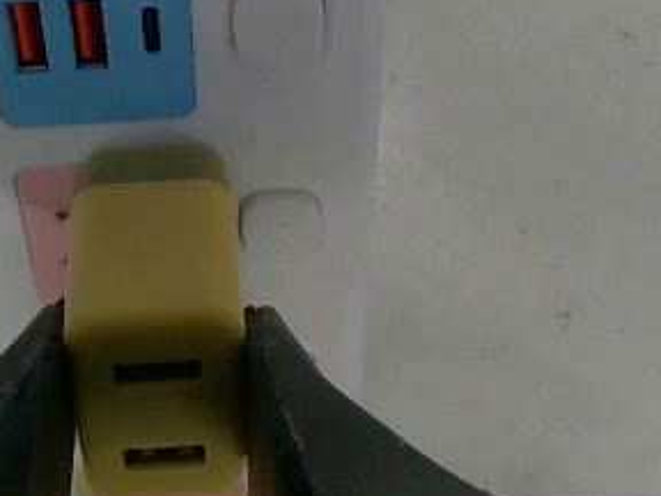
The yellow plug seen at 152,304 — depth? Tell me briefly.
From where the picture was taken, the yellow plug seen at 152,304 is about 12.9cm away.
Any idea how wide the yellow plug seen at 152,304 is? Tell me briefly.
The width of the yellow plug seen at 152,304 is 2.5cm.
The yellow plug seen at 152,304 — real length? Tell me briefly.
End to end, the yellow plug seen at 152,304 spans about 5.6cm.
